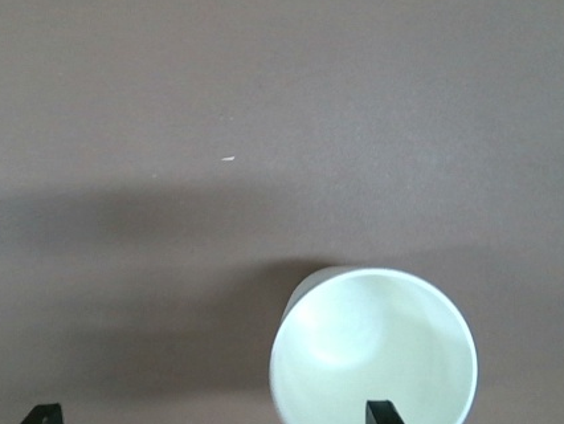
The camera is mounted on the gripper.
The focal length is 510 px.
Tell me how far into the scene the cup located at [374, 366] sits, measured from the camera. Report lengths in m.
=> roughly 0.262 meters
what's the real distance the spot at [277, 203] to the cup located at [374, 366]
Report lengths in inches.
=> roughly 3.8 inches
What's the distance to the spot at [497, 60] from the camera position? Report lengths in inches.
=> roughly 10.7 inches
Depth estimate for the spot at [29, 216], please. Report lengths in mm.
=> roughly 264 millimeters
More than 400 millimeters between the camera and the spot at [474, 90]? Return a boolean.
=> false
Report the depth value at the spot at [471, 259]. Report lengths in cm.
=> roughly 27.6 centimeters
